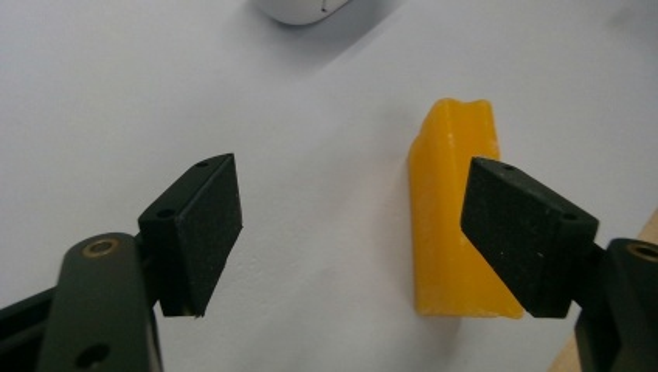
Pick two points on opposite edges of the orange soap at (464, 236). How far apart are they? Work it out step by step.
True span ~ 10.4 cm
Edge pixels: (458, 102), (469, 315)
Span in the image = sqrt((469 - 458)**2 + (315 - 102)**2) = 213 px
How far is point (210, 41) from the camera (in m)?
0.27
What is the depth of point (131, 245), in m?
0.07
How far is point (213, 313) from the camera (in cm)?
19.3
